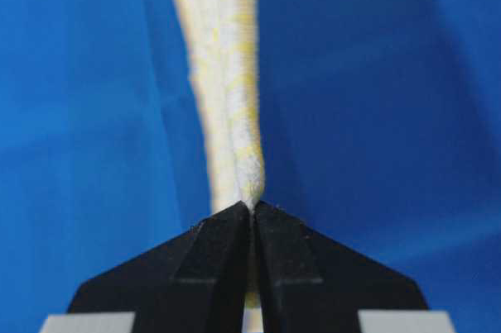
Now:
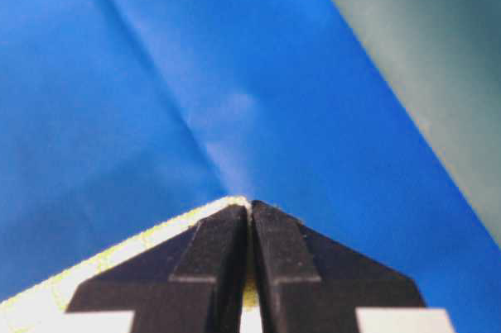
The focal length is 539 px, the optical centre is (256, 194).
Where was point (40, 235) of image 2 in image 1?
[458, 15]
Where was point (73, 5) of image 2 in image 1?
out of view
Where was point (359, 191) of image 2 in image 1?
out of view
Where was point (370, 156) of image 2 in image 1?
out of view
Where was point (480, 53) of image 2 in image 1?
out of view
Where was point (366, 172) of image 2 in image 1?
out of view
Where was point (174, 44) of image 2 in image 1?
out of view
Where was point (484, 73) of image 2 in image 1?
out of view
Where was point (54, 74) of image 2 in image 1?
out of view
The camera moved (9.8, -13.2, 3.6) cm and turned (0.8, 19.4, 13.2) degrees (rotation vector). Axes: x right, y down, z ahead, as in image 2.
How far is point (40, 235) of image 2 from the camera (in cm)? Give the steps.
Match in image 1: (458, 15)
Lens distortion: small
With the camera's turn undone = (458, 15) rotated by (-0.8, -19.4, -13.2) degrees = (226, 14)
Disparity in y = 14 - 235 = -221 px
Pixels from centre = 14 - 194 = -180 px
Depth = (focal length * move down - pixels from centre * move ahead) / disparity = (539 * (-13.2) - (-180) * 3.6) / (-221) = (-7114.8 - (-648)) / (-221) = -6466.8 / (-221) = 29.3 cm
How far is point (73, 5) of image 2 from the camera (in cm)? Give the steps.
Match in image 1: out of view, so can't triangulate
Depth: about 34.0 cm
